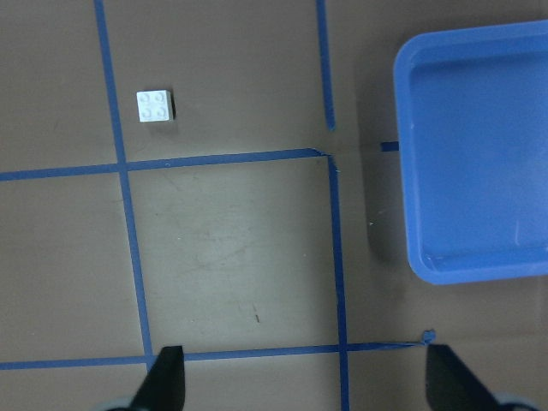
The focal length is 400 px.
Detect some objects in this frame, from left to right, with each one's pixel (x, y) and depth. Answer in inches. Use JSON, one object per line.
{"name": "white toy brick", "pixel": [152, 105], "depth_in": 17.0}
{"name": "blue plastic tray", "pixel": [472, 104], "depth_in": 17.2}

